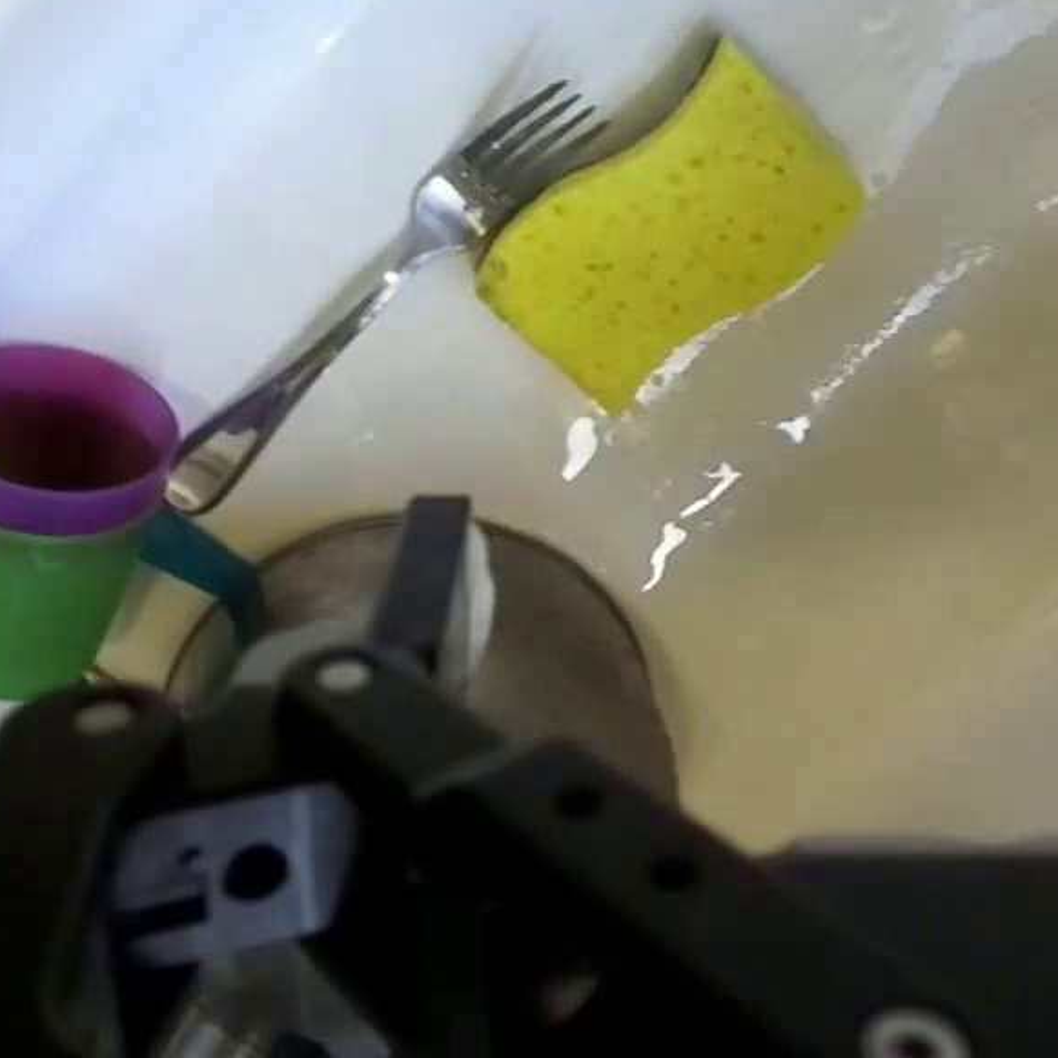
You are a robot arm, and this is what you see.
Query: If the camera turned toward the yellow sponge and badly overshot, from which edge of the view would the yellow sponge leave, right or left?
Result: Left
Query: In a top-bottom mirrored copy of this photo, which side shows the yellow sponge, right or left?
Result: Right
